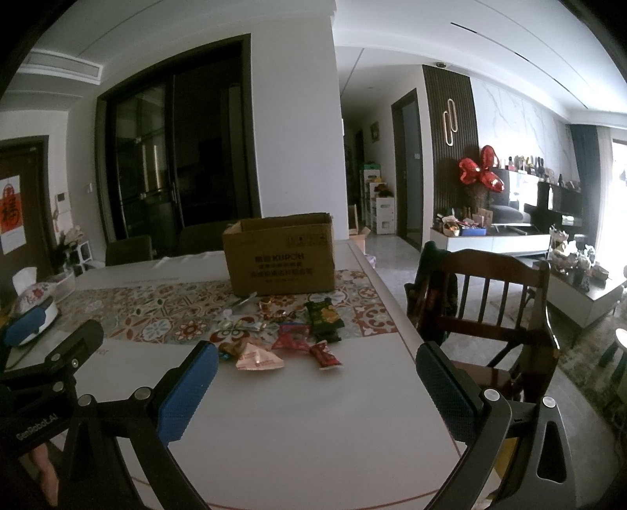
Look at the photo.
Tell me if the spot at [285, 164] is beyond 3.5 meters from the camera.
No.
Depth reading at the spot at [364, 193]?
Roughly 4.03 meters.
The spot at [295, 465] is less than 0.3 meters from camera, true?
Yes.
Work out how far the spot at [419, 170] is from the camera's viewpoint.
Roughly 2.74 meters.
